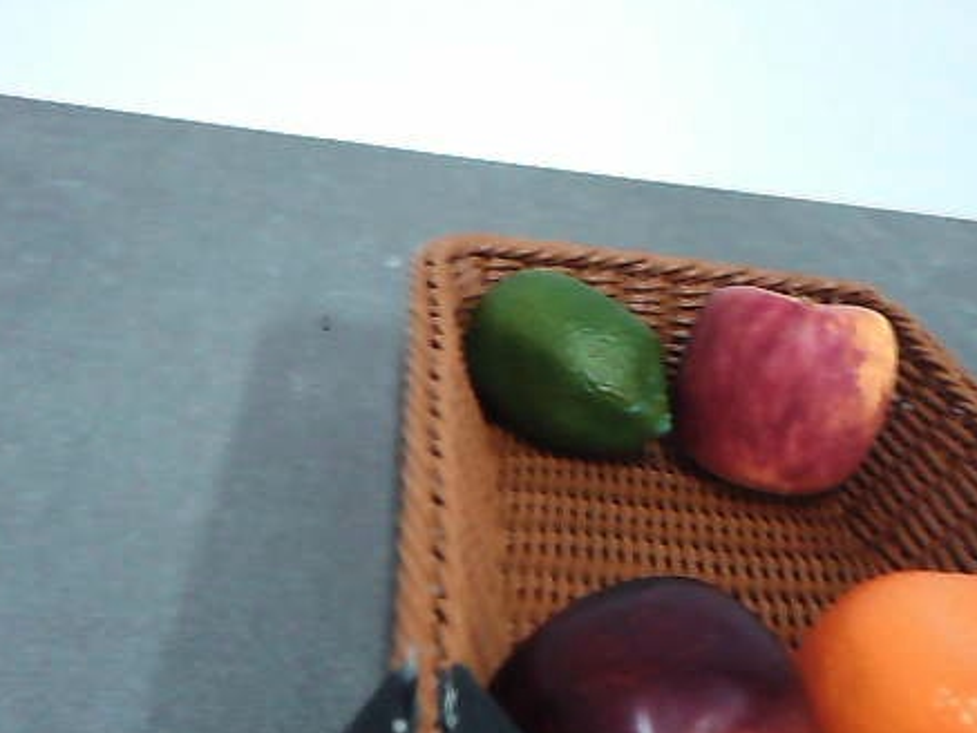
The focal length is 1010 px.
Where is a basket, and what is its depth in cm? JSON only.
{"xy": [515, 528], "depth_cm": 33.4}
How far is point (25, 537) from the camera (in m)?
0.315
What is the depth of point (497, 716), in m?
0.111
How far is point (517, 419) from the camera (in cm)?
36.9
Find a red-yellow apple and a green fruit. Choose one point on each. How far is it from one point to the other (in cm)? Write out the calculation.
Red-yellow apple: at (783, 378), depth ≈ 33.2 cm
Green fruit: at (566, 365), depth ≈ 34.9 cm
Offset in the image plane ≈ 6.9 cm
Depth offset = 34.9 - 33.2 = 1.7 cm
Total distance = √(offset in the image plane² + depth offset²) = √(6.9² + 1.7²) = 7.1 cm
